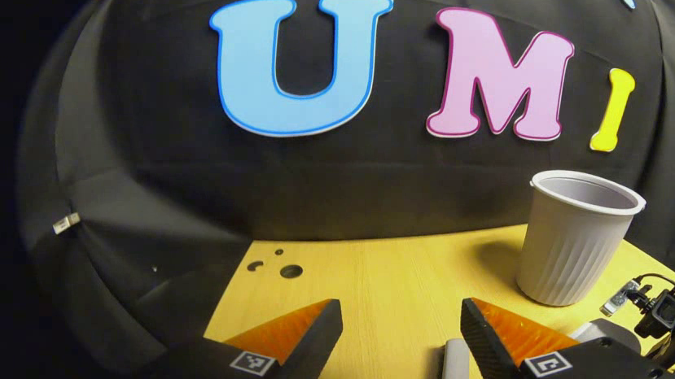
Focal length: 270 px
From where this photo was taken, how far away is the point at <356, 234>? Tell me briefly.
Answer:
From where the picture was taken, the point at <356, 234> is about 59 cm away.
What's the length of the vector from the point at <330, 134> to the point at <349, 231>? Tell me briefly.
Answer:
The real-world distance between the point at <330, 134> and the point at <349, 231> is approximately 26 cm.
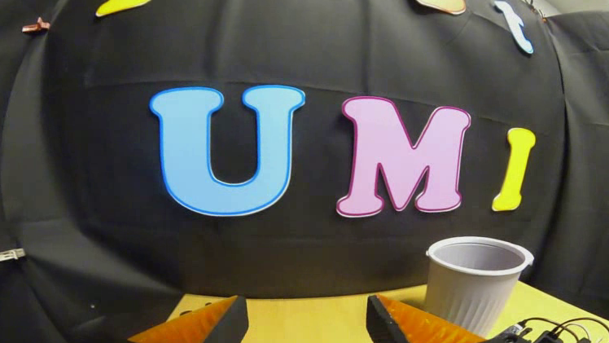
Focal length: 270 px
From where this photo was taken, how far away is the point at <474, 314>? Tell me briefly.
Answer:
From where the picture was taken, the point at <474, 314> is about 34 cm away.
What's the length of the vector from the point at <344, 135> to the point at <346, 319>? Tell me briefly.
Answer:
The real-world distance between the point at <344, 135> and the point at <346, 319> is approximately 51 cm.
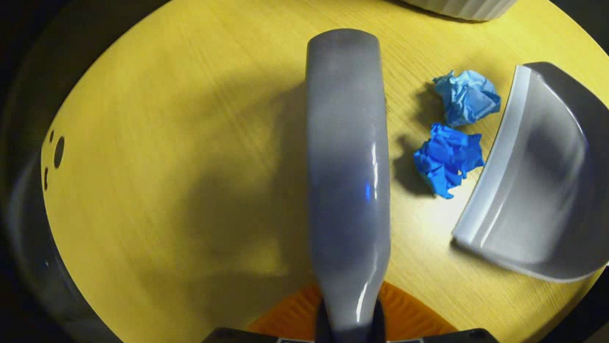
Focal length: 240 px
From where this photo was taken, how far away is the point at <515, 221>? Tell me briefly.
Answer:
From where the picture was taken, the point at <515, 221> is about 12 cm away.
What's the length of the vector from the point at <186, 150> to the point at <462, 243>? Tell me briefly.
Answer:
The real-world distance between the point at <186, 150> and the point at <462, 243> is approximately 21 cm.
